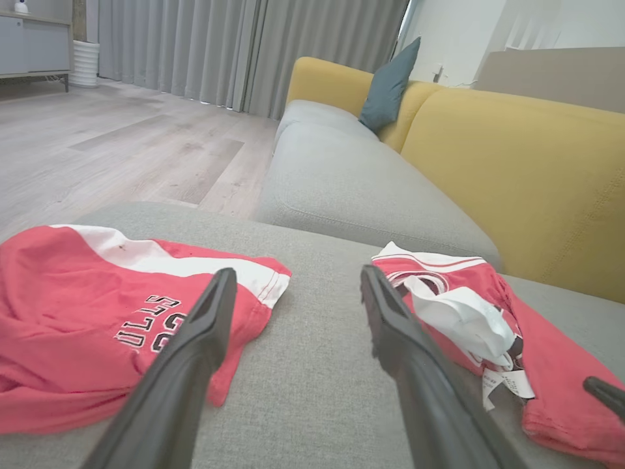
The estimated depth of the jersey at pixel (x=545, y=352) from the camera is 29 cm.
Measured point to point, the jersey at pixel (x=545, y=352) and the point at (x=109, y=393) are 35 cm apart.
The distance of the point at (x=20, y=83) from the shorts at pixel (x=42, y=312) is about 328 cm.
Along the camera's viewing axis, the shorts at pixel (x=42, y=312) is 20 cm out.
